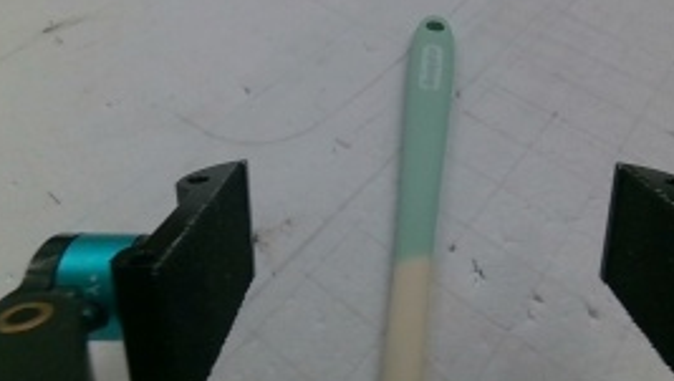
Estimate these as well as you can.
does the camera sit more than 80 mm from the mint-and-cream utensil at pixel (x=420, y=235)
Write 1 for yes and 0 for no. 1
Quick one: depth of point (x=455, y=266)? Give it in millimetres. 144 mm
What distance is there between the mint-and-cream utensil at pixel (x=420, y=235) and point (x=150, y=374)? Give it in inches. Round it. 3 in
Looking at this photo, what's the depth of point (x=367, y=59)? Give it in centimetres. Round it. 20 cm
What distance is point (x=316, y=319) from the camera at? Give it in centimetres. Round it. 13 cm
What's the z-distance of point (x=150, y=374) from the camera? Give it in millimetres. 72 mm
